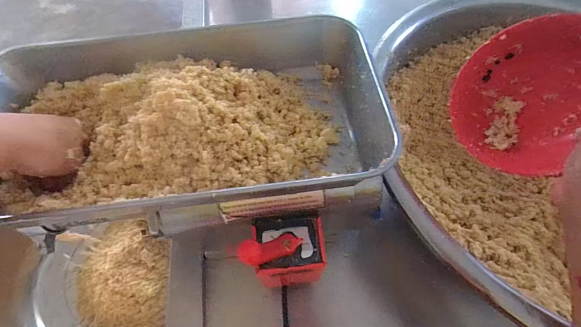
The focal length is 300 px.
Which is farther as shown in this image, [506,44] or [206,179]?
[506,44]

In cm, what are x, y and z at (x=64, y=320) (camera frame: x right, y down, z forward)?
(-55.6, 38.6, 73.8)

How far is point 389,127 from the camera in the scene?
264mm

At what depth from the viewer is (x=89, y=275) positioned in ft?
2.367

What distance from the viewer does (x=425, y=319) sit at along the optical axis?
58.1 cm

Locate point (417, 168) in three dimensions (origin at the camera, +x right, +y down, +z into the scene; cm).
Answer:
(20.8, 0.8, 49.1)

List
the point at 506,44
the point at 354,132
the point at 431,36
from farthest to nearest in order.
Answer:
1. the point at 431,36
2. the point at 506,44
3. the point at 354,132

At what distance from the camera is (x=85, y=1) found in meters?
2.076

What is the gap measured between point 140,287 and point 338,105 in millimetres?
633

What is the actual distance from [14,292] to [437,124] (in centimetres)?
100.4

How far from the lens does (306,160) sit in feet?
1.039

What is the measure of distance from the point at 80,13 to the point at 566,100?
2663 millimetres

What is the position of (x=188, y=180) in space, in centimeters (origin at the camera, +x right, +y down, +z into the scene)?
(-9.2, 1.5, 27.1)

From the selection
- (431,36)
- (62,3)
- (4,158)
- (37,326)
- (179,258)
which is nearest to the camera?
(4,158)

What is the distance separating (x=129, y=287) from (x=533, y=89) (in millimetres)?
823

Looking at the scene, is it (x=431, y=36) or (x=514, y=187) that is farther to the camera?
(x=431, y=36)

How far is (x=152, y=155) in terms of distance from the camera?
10.63 inches

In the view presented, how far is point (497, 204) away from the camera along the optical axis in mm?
483

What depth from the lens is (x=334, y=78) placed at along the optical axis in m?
0.367

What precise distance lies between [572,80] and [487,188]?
210 mm

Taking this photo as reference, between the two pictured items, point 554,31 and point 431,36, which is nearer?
point 554,31

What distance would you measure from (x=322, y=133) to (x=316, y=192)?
0.066m

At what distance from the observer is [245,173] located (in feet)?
0.918
